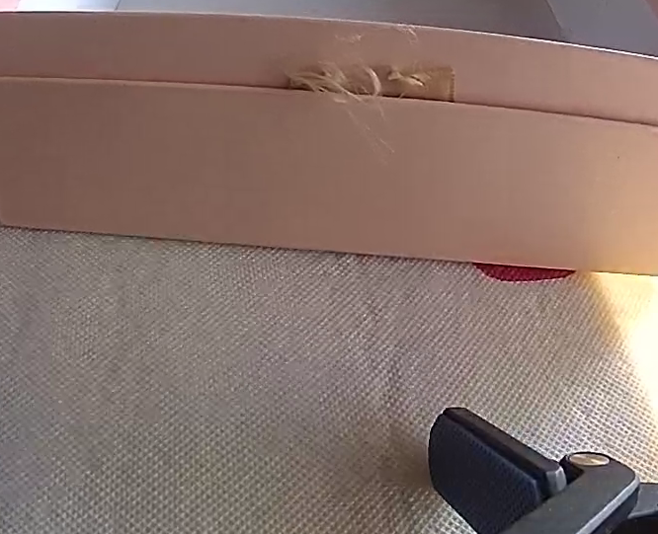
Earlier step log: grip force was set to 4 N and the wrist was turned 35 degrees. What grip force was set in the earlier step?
The grip force was set to 4 N.

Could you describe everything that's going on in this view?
A pinkish box with a frayed tan ribbon or fabric tab on its side sits on a pale, textured cloth. Part of a dark gripper reaches in from the lower right, and bright light falls on the right side. A bit of a red shape shows on the cloth just below the box.

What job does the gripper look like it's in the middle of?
Probably handling or opening a box.

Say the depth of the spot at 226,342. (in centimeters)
Approx. 17.7 centimetres.

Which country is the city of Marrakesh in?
Marrakesh is in Morocco.

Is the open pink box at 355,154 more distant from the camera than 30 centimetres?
No.

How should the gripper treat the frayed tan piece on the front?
Avoid tugging hard on it, since its loose threads could snag or tear further.

